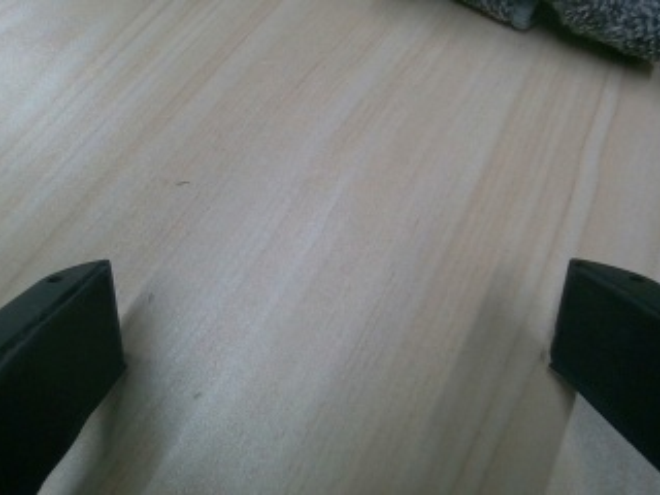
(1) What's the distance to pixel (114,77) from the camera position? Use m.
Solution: approx. 0.132 metres
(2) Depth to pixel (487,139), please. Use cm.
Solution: approx. 13.3 centimetres
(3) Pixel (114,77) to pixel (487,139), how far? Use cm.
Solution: approx. 11.3 centimetres
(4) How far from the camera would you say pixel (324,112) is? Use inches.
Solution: approx. 5.2 inches
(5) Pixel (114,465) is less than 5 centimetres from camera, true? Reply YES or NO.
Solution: NO
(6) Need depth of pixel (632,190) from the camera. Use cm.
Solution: approx. 13.0 centimetres
